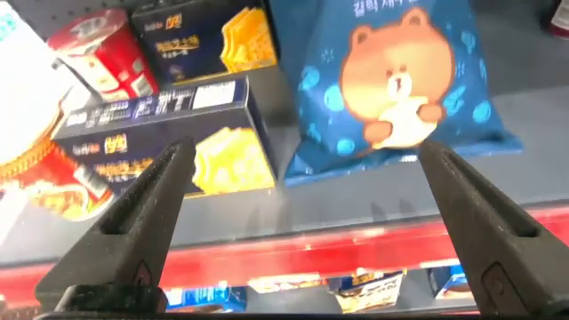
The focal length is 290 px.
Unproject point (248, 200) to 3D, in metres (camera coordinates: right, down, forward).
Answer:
(-0.036, 0.037, 0.281)

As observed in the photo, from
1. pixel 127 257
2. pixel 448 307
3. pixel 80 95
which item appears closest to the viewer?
pixel 127 257

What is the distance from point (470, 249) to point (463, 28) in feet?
0.661

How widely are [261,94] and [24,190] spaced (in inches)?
10.11

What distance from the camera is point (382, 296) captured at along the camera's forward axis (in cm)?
51.3

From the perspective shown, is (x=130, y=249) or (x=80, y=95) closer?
(x=130, y=249)

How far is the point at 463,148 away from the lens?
0.259 metres

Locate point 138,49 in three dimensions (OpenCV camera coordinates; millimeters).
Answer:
(-193, -146, 381)

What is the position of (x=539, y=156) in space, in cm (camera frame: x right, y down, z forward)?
(21.9, -0.4, 25.4)

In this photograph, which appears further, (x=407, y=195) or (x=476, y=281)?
(x=407, y=195)

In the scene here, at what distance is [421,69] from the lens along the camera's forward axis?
0.215m

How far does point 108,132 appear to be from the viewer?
0.226 metres

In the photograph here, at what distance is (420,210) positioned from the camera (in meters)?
0.243

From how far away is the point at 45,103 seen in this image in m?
0.259

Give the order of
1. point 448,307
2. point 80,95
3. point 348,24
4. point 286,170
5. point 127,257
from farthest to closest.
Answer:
point 448,307
point 80,95
point 286,170
point 348,24
point 127,257

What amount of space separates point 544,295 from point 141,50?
0.446 metres

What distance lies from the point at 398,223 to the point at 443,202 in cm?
14.4

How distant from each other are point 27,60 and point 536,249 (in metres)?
0.581

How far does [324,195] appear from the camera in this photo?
10.56 inches

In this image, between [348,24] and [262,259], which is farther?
[262,259]

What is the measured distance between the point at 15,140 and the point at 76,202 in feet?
0.257

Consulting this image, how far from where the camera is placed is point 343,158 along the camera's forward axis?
25.0 centimetres

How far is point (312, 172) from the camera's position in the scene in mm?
272
